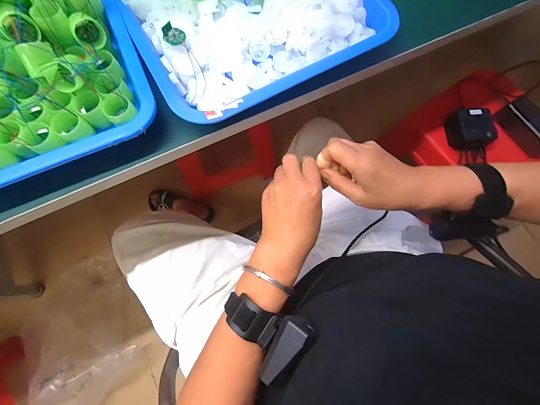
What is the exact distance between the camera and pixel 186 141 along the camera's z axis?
12.11 inches

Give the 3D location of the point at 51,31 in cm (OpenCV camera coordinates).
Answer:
(-23.0, -17.9, 27.2)

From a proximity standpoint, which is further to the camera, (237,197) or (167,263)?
(237,197)

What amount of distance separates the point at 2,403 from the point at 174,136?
1.121 m

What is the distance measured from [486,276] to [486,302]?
31mm

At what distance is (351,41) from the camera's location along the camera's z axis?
0.328 metres

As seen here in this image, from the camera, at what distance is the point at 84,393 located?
852 mm

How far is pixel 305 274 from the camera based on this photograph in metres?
0.401

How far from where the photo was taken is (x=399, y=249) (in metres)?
0.431

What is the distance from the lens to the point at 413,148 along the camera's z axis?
65.3cm

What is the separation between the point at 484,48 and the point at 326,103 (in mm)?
848

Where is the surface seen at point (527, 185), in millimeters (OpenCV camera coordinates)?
(282, -19, 283)

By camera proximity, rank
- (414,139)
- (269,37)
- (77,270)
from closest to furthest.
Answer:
(269,37) < (414,139) < (77,270)

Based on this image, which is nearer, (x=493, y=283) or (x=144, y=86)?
(x=493, y=283)

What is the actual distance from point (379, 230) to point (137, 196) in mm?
1053

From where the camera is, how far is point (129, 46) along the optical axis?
29.5 cm

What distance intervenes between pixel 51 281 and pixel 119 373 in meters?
0.465

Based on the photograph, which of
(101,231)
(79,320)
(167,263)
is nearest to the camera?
(167,263)

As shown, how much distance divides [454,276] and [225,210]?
895mm

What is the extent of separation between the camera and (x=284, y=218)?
29.5 cm

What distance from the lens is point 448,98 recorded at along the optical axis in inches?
23.27

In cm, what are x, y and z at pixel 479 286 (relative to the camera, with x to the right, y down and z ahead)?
(19.7, 7.9, 24.3)

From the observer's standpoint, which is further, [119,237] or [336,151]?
[119,237]
